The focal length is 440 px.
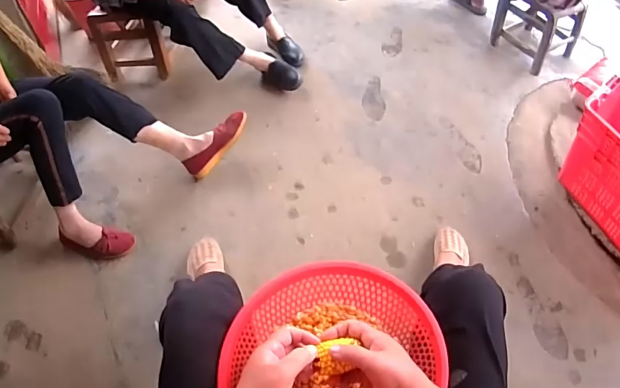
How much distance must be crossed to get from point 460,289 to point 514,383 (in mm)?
653

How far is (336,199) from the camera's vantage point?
50.28 inches

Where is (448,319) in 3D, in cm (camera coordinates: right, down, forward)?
(20.0, 17.0, 58.7)

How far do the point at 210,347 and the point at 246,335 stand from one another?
0.059 meters

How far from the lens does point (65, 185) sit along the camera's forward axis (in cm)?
100.1

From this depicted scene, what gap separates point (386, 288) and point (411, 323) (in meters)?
0.063

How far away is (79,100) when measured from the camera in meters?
1.078

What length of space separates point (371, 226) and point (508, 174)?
544mm

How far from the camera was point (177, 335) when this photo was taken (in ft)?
1.817

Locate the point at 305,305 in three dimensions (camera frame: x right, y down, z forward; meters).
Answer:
(-0.004, 0.166, 0.654)

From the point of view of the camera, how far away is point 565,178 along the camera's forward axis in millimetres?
1256

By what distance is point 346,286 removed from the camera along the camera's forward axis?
0.654 m

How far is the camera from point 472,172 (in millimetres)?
1375

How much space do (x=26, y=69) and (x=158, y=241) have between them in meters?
0.951

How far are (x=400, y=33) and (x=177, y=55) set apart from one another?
3.169 ft

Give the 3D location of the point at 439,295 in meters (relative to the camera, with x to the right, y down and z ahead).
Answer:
(0.200, 0.149, 0.643)

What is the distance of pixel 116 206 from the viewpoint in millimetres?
1255

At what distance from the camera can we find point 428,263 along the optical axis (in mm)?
1118
